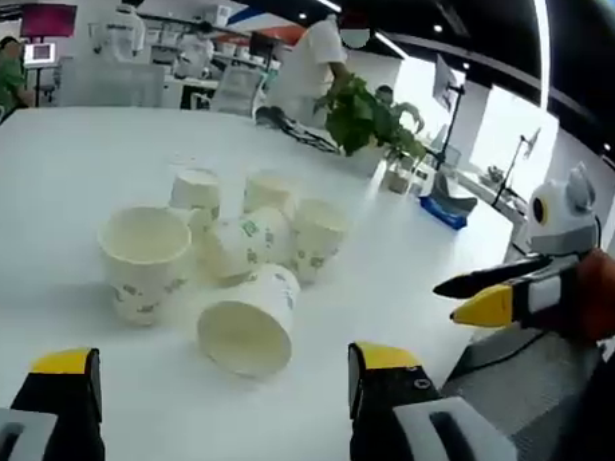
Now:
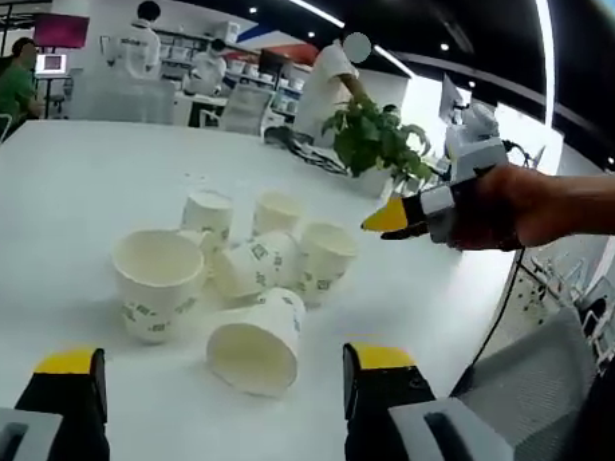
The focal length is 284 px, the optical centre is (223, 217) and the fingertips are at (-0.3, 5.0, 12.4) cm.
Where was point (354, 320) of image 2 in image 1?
[348, 297]
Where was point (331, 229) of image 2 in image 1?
[324, 205]
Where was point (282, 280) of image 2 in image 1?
[274, 257]
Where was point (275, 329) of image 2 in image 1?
[267, 307]
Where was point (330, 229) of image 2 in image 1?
[322, 205]
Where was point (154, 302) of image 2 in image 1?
[142, 282]
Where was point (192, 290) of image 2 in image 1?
[181, 269]
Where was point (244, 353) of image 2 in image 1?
[236, 332]
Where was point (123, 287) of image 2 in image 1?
[111, 268]
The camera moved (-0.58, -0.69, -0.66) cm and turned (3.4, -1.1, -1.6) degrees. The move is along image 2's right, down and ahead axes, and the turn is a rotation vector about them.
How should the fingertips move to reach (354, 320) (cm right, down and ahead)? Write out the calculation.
Match in image 1: (348, 297)
Lens distortion: too large to triangulate
Depth: about 31.0 cm
Right of the camera: about 16.3 cm
Down from the camera: about 12.9 cm
Offset = (right, down, depth) - fingertips = (16.3, 12.9, 31.0) - (-0.3, 5.0, 12.4) = (16.6, 7.9, 18.6) cm
Would closing now pinch that exact spot? no
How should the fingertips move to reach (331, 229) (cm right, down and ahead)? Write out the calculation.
Match in image 1: (324, 205)
Lens distortion: small
Without the rotation = (324, 205) rotated by (-3.4, 1.1, 1.6) degrees = (330, 225)
Disparity in y = 225 - 229 = -4 px, too small to triangulate
Depth: about 33.6 cm
Right of the camera: about 13.5 cm
Down from the camera: about 1.6 cm
Offset = (right, down, depth) - fingertips = (13.5, 1.6, 33.6) - (-0.3, 5.0, 12.4) = (13.8, -3.4, 21.2) cm
Would closing now pinch that exact spot? no
